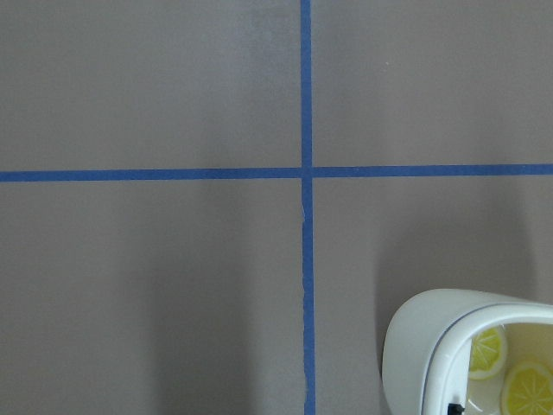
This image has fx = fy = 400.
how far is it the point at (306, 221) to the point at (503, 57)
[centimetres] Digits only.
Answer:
24
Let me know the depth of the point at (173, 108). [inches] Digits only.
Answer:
15
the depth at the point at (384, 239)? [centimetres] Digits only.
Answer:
37
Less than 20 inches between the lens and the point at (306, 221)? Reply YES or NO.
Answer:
YES.
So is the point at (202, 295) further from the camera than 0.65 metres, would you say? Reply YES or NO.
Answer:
NO.
